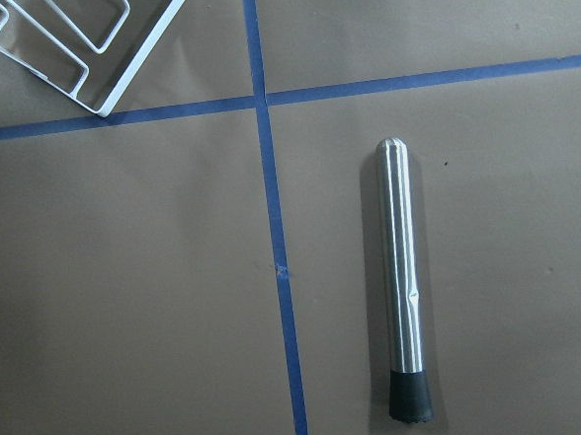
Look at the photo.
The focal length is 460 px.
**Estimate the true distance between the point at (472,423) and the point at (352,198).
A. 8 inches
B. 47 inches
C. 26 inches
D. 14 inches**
A

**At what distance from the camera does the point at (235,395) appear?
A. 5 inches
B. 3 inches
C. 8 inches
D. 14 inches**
D

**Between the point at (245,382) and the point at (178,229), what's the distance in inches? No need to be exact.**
5 inches

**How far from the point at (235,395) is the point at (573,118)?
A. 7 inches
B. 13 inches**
B

